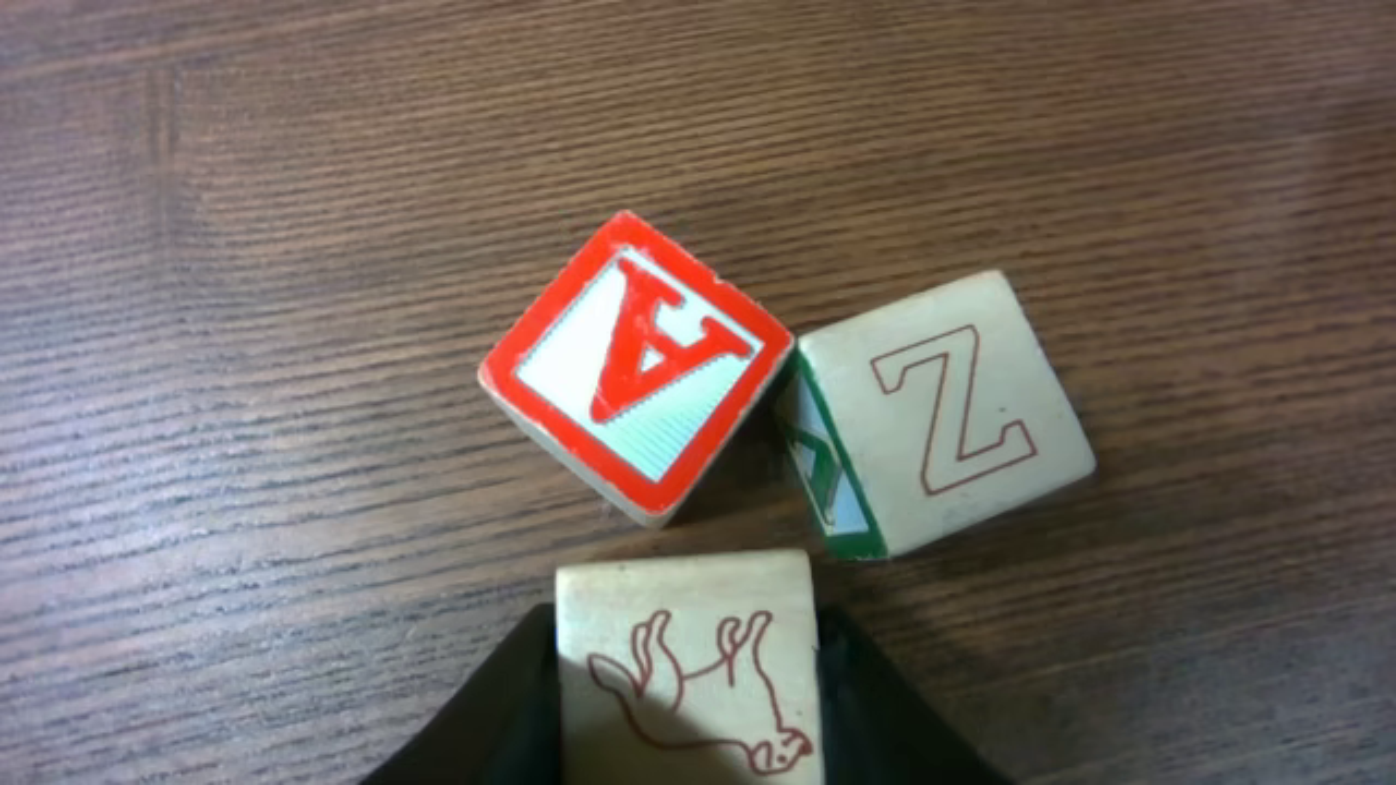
Query: camera to the red-faced cube at pixel x=627, y=371 distance pls
(1) 19.1 centimetres
(2) 8.9 centimetres
(3) 89.5 centimetres
(4) 41.4 centimetres
Result: 2
Query: width of the red-faced cube at pixel x=627, y=371?
(1) 12.2 centimetres
(2) 3.0 centimetres
(3) 6.0 centimetres
(4) 1.5 centimetres
Result: 2
